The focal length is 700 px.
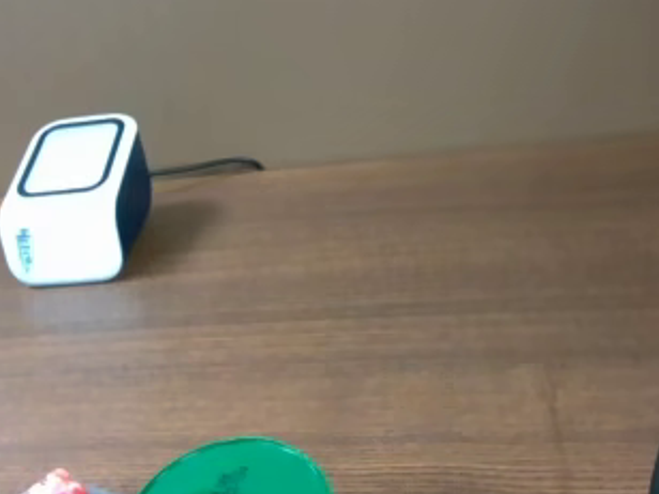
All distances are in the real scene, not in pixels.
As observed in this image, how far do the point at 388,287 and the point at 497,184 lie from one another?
16.0cm

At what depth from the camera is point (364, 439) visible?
0.345 metres

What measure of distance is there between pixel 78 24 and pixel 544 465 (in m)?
0.502

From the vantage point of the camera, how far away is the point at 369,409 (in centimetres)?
36.1

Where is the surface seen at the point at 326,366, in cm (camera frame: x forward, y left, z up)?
(39.6, 0.2, -6.7)

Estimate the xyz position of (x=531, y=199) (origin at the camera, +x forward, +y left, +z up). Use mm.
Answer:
(529, -154, 36)

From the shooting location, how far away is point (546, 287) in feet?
1.412

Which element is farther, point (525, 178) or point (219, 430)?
point (525, 178)

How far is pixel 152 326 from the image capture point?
1.480 feet

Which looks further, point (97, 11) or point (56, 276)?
point (97, 11)

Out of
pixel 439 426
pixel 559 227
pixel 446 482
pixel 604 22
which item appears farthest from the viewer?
pixel 604 22

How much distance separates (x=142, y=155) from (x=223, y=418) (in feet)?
0.838

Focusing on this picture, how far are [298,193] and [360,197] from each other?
55mm

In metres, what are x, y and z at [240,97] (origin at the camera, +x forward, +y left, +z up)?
(0.610, 0.079, 0.134)

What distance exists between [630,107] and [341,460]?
1.388 feet

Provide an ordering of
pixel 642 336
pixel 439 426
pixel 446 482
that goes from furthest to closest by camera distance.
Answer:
pixel 642 336
pixel 439 426
pixel 446 482

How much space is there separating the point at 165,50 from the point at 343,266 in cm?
26.3

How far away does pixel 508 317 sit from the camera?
1.346 feet

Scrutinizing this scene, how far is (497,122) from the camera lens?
0.607 meters

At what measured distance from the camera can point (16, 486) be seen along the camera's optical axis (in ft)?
1.142

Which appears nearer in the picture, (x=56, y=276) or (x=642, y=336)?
(x=642, y=336)

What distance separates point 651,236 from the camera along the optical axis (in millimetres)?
464

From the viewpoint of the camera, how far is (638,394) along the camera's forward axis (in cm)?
34.6
